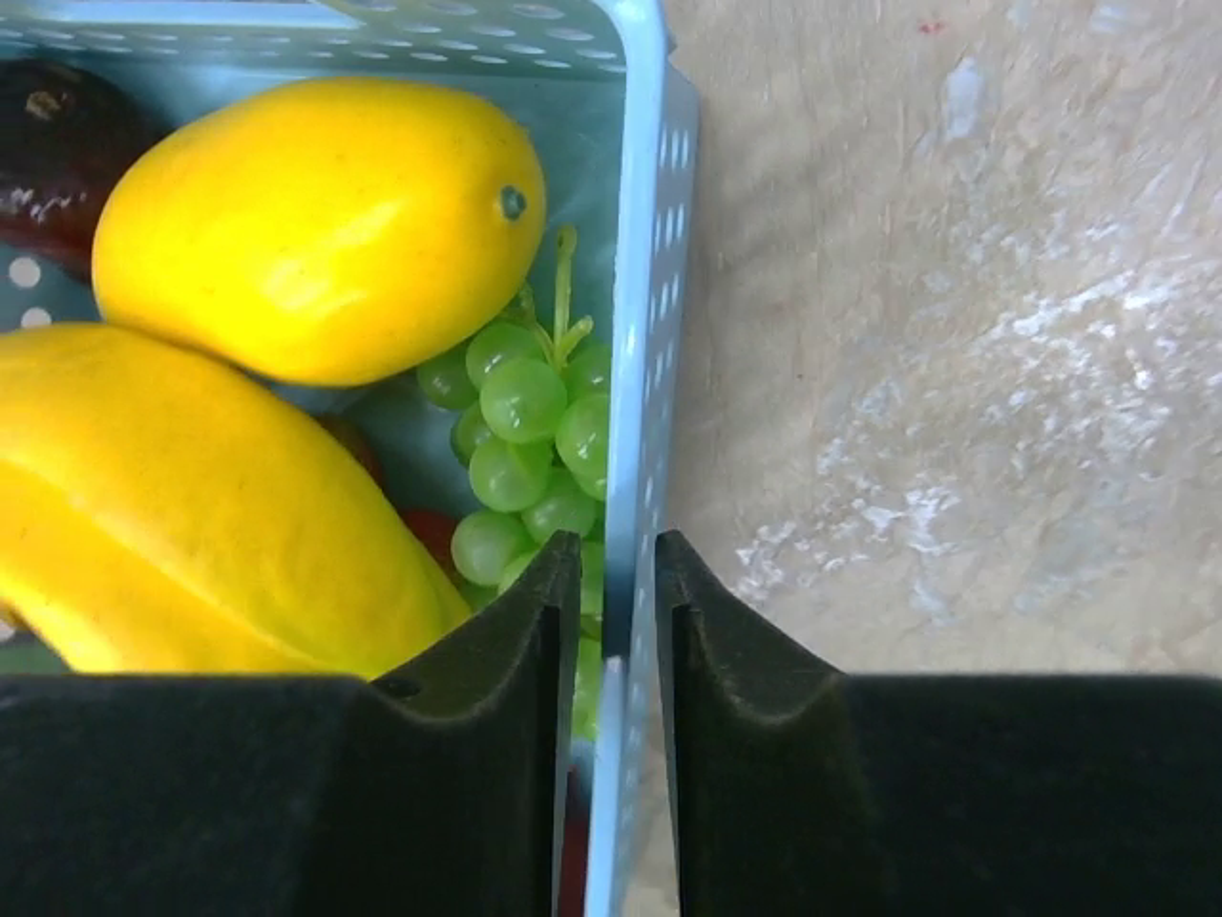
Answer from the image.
What length does the food at column 316, row 220 have (centimetres)? Format: JSON
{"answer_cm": 10.1}

Depth to the food at column 316, row 220, please. In centimetres, please. Format: JSON
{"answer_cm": 14.9}

Distance of the light-blue basket at column 646, row 287 from the lens (centimetres)? Format: JSON
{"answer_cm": 11.9}

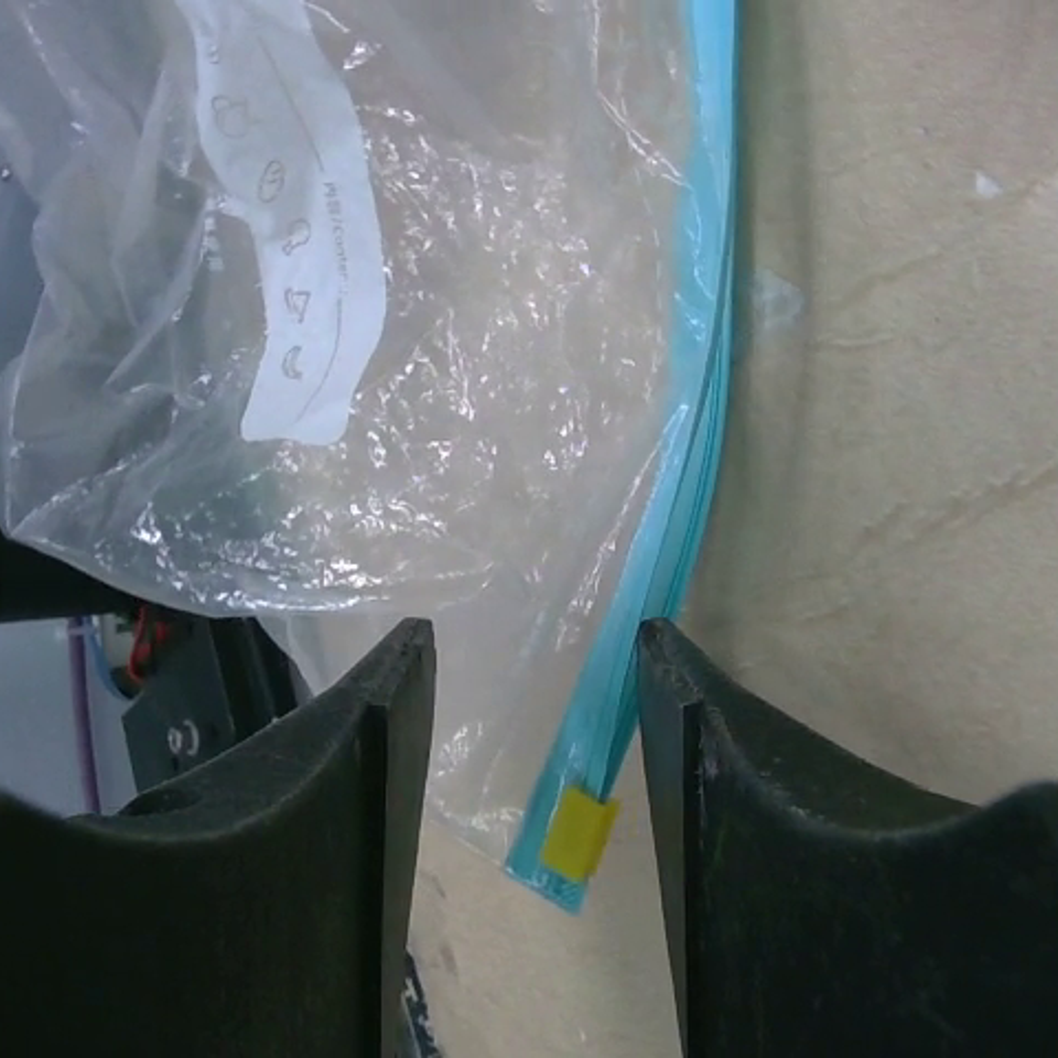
What length does the yellow slider at column 583, row 834 have (centimetres)? Format: JSON
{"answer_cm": 1.6}

Depth to the yellow slider at column 583, row 834, please. In centimetres, please. Format: JSON
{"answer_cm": 15.7}

Distance of the blue zipper at column 704, row 441 from the lens (centimetres)? Format: JSON
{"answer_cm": 16.2}

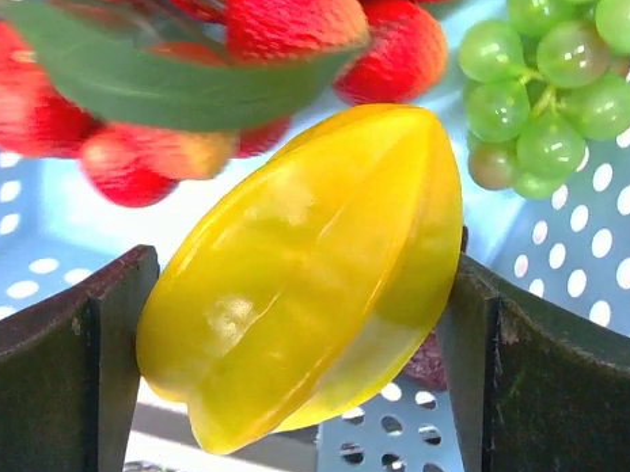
Depth to the yellow star fruit at column 318, row 263, please. In centimetres, please. Format: JSON
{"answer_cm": 10.0}

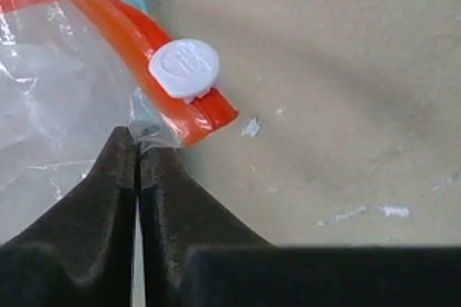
Depth to the white slider at column 185, row 67, please. In centimetres, please. Format: JSON
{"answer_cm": 13.0}

